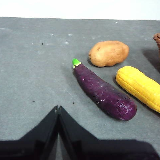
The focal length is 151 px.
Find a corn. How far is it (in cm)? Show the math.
Location: (140, 87)
Endpoints: (136, 97), (150, 78)
Size in the image = √((150 − 136)² + (97 − 78)²) = 24 px
True size ≈ 4.3 cm
Depth = focal length × true size ÷ size in the image = 151 × 4.3 ÷ 24 = 27.1 cm
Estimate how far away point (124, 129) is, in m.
0.232
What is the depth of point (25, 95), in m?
0.285
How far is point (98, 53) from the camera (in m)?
0.348
